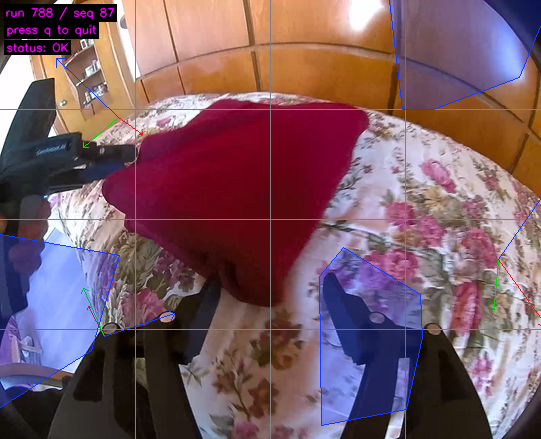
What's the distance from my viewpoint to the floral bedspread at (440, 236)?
0.165 metres

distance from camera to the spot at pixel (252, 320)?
0.147 metres

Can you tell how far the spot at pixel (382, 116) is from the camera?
0.349 metres

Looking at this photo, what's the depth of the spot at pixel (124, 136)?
0.448 metres

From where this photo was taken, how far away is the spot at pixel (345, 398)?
0.100 metres

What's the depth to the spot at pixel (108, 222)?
0.233 metres

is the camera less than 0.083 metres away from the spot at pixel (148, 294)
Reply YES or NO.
NO

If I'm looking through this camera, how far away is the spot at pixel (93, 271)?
0.186 metres

